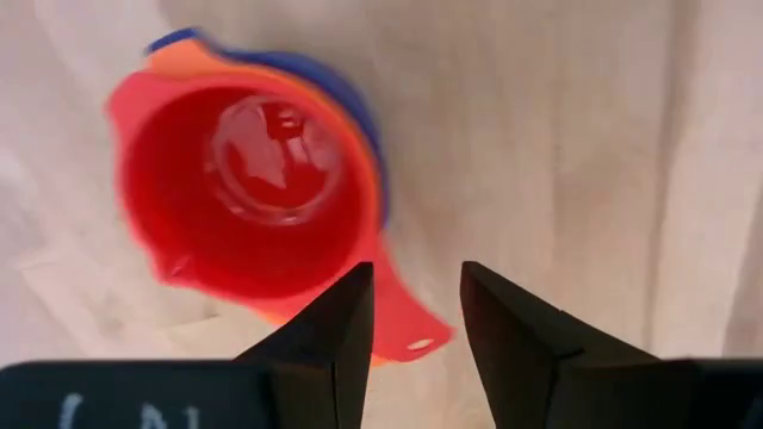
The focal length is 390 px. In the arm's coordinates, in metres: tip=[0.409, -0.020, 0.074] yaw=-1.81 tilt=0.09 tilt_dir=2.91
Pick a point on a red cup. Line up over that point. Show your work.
Red cup: pixel (244, 192)
Where the gripper would land: (407, 191)
Gap right in the image ≈ -0.070 m
Gap up in the image ≈ 0.005 m
Image right, in the arm's axes = (cos(yaw), sin(yaw)) = (cos(-1.81), sin(-1.81)) = (-0.237, -0.972)
Image up, in the arm's axes = (-sin(yaw), cos(yaw)) = (0.972, -0.237)
Move = gap right × image right + gap up × image up = -0.070 × (-0.237, -0.972) + 0.005 × (0.972, -0.237) = (0.021, 0.067) m
Goal = tip + move = (0.409, -0.020) + (0.021, 0.067) = (0.430, 0.047) m
Distance to move = √(0.021² + 0.067²) = 0.070 m
Lined up before moving (within 0.02 m)? 0.070 ≥ 0.02, so no
